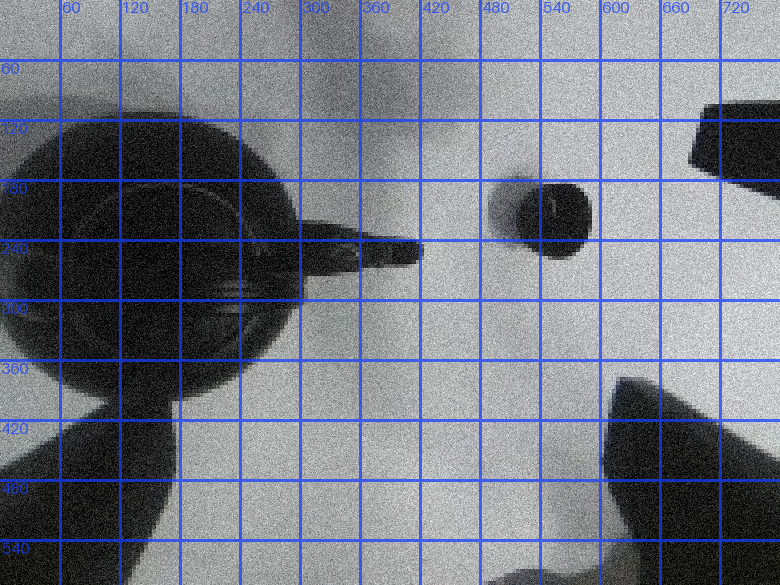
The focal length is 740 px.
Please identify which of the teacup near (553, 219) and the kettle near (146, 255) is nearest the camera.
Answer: The closer one is the kettle.
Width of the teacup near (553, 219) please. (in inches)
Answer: It measures about 1.4 in.
